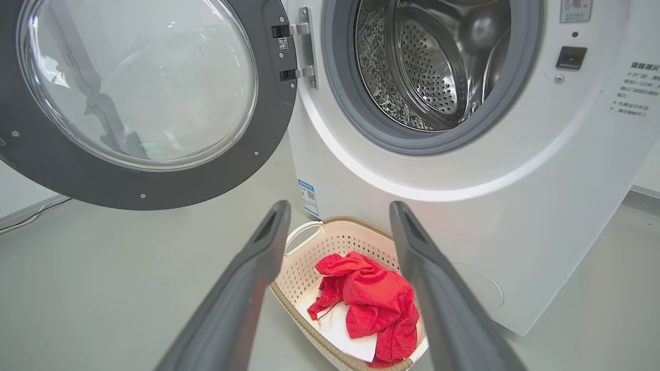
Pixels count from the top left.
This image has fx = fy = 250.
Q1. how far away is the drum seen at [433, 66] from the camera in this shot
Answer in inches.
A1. Approx. 27.2 in.

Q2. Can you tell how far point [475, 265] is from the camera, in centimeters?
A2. Approx. 43.1 cm.

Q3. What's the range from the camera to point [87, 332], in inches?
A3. Approx. 20.2 in.

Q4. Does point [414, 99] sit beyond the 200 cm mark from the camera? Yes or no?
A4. No.

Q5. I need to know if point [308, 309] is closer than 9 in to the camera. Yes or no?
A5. No.

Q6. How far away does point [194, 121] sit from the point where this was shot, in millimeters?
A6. Approx. 392 mm.

